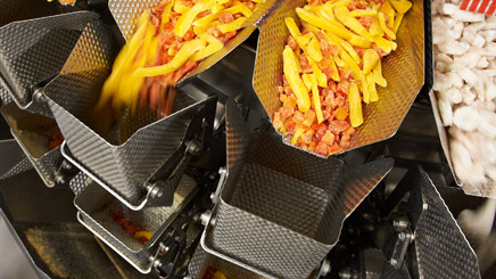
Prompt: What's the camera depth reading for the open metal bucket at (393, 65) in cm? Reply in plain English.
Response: From the lens, the open metal bucket at (393, 65) is about 77.6 cm away.

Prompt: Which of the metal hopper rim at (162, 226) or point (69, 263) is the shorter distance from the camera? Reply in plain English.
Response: Of the two, the metal hopper rim at (162, 226) and point (69, 263), the one nearest the camera is the metal hopper rim at (162, 226).

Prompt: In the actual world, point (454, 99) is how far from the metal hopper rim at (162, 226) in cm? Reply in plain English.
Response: Straight-line distance, point (454, 99) to the metal hopper rim at (162, 226): 37.0 cm.

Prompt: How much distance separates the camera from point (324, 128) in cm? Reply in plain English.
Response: Point (324, 128) lies at roughly 73.3 cm from the camera.

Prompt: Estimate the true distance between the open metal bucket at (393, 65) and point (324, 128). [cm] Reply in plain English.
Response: Measured in 3D, the distance from the open metal bucket at (393, 65) to point (324, 128) is 10.9 cm.

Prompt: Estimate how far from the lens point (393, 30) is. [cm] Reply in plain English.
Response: Along the camera's viewing axis, point (393, 30) is 78.2 cm out.

